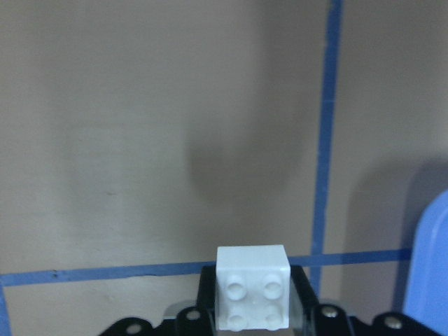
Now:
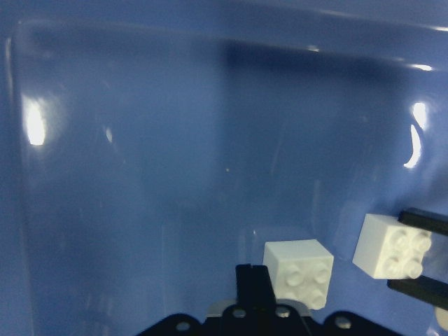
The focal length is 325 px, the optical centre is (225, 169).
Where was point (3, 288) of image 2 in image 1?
out of view
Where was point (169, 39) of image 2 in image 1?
out of view
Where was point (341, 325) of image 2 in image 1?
on the gripper
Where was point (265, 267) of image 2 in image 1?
on the gripper
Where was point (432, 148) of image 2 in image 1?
out of view
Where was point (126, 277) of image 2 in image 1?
out of view
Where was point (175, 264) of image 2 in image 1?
out of view
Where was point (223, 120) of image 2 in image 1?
out of view
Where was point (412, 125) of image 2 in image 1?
out of view
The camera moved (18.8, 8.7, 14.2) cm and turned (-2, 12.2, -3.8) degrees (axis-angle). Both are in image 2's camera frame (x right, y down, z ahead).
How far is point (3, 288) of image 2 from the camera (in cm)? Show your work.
Same point in image 1: out of view, so can't triangulate
Estimated depth ≈ 14.4 cm
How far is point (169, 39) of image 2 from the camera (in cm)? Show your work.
Same point in image 1: out of view, so can't triangulate
Estimated depth ≈ 14.0 cm
